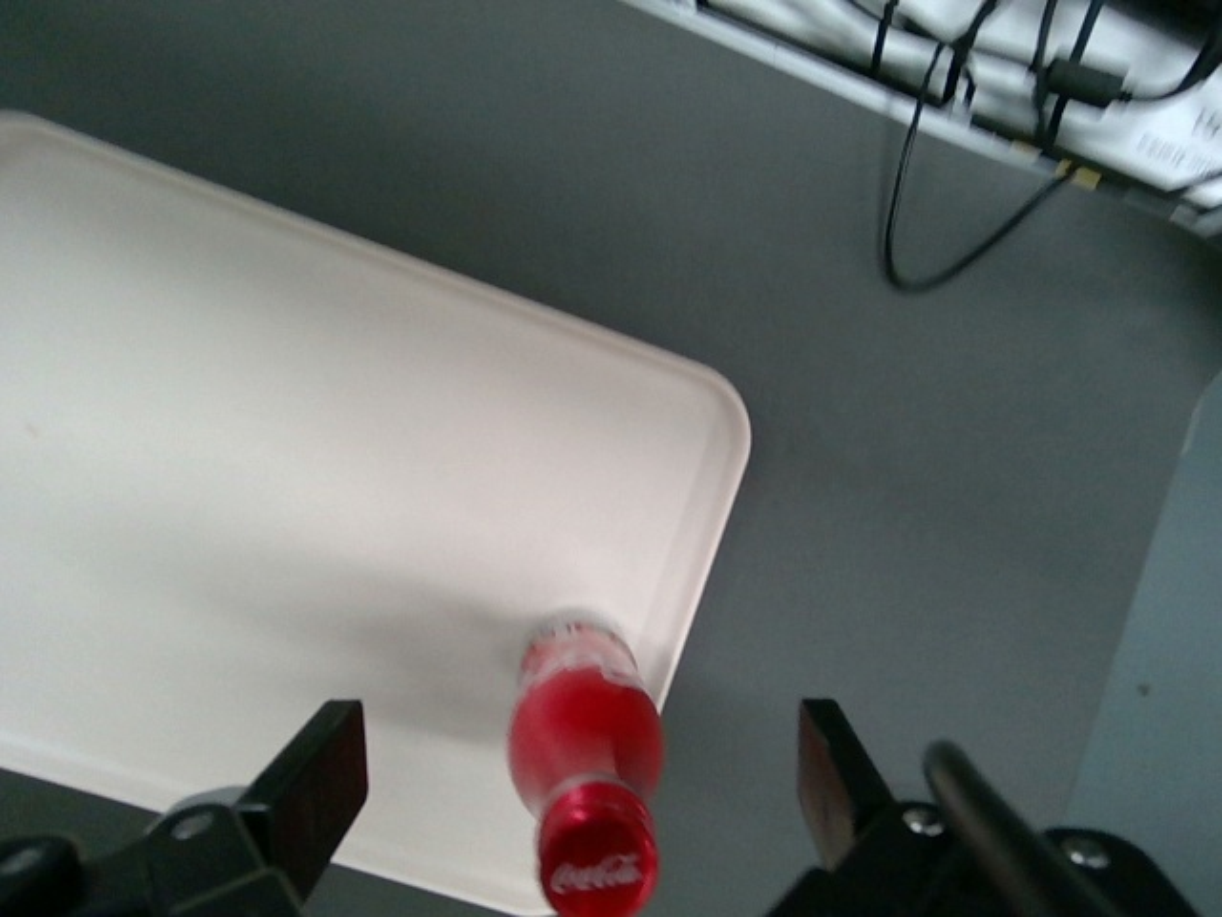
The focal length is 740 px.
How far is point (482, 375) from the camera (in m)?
0.342
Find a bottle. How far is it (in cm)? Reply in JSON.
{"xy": [587, 726], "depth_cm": 20.7}
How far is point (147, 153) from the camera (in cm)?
32.9
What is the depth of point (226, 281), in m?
0.330
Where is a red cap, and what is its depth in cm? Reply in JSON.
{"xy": [596, 831], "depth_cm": 15.9}
